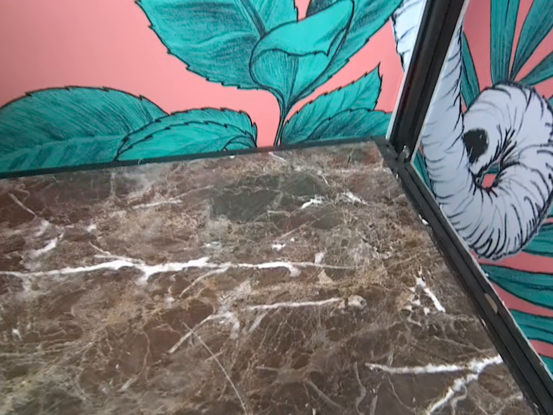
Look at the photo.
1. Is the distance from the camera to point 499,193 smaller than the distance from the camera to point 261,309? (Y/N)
N
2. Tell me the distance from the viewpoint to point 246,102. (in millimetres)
448
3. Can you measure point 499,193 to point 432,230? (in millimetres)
82
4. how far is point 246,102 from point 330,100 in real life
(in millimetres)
108
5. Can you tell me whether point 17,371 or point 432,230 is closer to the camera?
point 17,371
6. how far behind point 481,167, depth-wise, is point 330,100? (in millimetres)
83
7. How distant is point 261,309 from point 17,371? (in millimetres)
180
